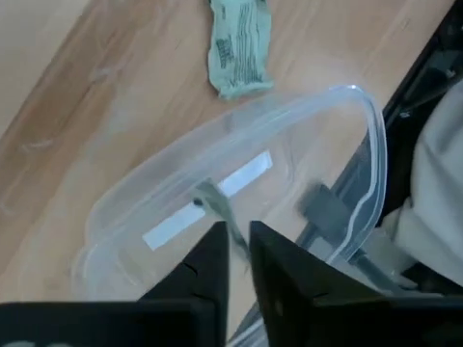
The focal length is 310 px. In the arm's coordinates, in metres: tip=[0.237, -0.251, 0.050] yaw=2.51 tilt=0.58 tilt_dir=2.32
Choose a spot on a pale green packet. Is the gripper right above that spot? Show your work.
Pale green packet: at (213, 204)
Going straight down, the gripper lands at: (174, 180)
Offset right in the picture ≈ 0.021 m
Offset up in the picture ≈ -0.019 m
Picture right, in the arm's axes = (cos(yaw), sin(yaw)) = (cos(2.51), sin(2.51)) = (-0.807, 0.590)
Picture up, in the arm's axes = (-sin(yaw), cos(yaw)) = (-0.590, -0.807)
Move = offset right · picture right + offset up · picture up = 0.021 · (-0.807, 0.590) + (-0.019) · (-0.590, -0.807) = (-0.006, 0.028) m
Target = tip + move = (0.237, -0.251) + (-0.006, 0.028) = (0.231, -0.223) m
Distance to move = √((-0.006)² + 0.028²) = 0.029 m
Lined up (within 0.02 m)? 0.029 ≥ 0.02, so no
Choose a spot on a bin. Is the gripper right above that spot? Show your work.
Bin: at (320, 125)
Going straight down, the gripper lands at: (174, 180)
Offset right in the picture ≈ 0.099 m
Offset up in the picture ≈ 0.010 m
Picture right, in the arm's axes = (cos(yaw), sin(yaw)) = (cos(2.51), sin(2.51)) = (-0.807, 0.590)
Picture up, in the arm's axes = (-sin(yaw), cos(yaw)) = (-0.590, -0.807)
Move = offset right · picture right + offset up · picture up = 0.099 · (-0.807, 0.590) + 0.010 · (-0.590, -0.807) = (-0.086, 0.050) m
Target = tip + move = (0.237, -0.251) + (-0.086, 0.050) = (0.151, -0.201) m
Distance to move = √((-0.086)² + 0.050²) = 0.099 m
Lined up (within 0.02 m)? 0.099 ≥ 0.02, so no
